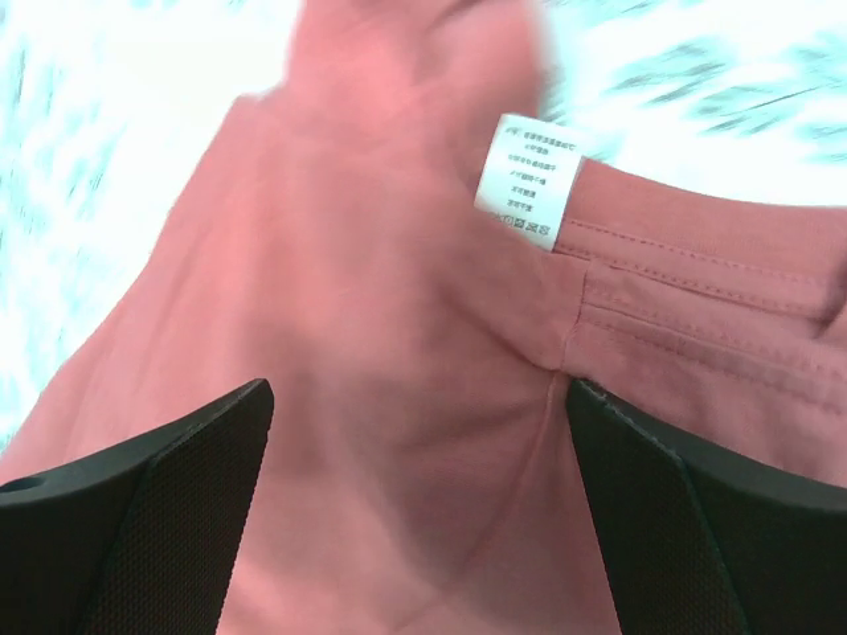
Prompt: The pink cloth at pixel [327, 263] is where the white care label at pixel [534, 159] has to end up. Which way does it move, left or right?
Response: Left.

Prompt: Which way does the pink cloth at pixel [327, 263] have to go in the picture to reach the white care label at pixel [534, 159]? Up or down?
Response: Up.

